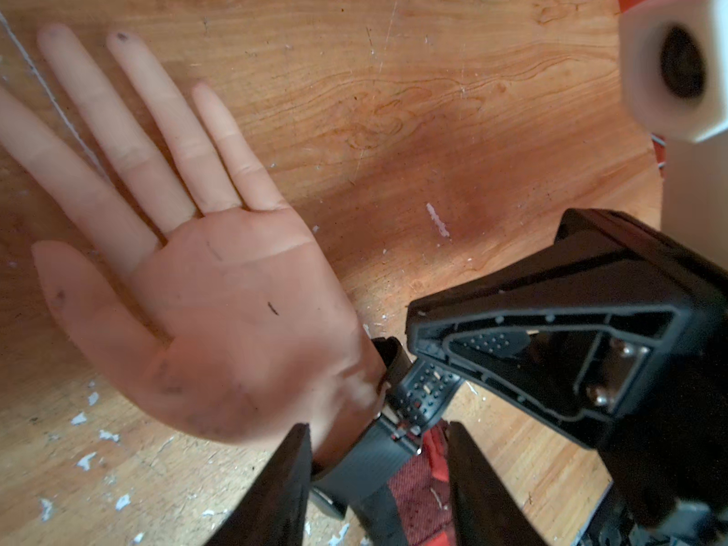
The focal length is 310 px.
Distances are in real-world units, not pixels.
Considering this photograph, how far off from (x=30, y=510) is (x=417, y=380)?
0.158 meters

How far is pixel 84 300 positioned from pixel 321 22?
0.609 ft

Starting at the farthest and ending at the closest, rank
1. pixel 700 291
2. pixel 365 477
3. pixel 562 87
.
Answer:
pixel 562 87, pixel 365 477, pixel 700 291

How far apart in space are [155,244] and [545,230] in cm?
29.1

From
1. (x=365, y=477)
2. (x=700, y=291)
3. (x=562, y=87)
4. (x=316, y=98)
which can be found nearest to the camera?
(x=700, y=291)

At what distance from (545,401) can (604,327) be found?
0.118 ft

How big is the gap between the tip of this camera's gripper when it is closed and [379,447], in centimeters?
2.9

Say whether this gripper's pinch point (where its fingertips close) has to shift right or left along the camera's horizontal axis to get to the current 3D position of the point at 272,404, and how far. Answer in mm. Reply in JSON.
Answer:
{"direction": "left", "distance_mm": 39}

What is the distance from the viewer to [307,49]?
0.182 metres

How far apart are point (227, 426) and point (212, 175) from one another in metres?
0.093

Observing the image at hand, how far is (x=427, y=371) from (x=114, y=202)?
13.7 centimetres

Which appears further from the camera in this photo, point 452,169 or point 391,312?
point 452,169

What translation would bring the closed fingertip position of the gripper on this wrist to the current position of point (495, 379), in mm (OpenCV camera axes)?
(48, -9, 23)

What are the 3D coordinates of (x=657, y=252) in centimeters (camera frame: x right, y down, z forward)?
(10.4, -0.7, 10.3)

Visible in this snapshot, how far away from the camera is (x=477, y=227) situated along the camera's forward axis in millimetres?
236

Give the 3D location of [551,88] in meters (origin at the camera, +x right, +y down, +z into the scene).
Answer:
(0.183, -0.169, 0.286)

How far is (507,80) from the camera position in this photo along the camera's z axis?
0.259 meters

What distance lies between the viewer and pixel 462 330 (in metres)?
0.110

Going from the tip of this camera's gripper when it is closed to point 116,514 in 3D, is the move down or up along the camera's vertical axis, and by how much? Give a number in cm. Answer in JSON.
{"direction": "down", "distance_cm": 4.9}

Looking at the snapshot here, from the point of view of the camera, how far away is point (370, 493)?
12.7cm

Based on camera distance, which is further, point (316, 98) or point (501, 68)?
point (501, 68)

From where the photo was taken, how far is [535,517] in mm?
252

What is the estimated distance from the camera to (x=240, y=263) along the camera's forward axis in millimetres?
127

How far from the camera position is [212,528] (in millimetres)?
154

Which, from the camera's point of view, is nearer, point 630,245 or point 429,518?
point 630,245

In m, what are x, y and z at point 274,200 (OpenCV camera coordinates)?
(-0.039, -0.030, 0.137)

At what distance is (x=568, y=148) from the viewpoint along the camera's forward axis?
29.5 cm
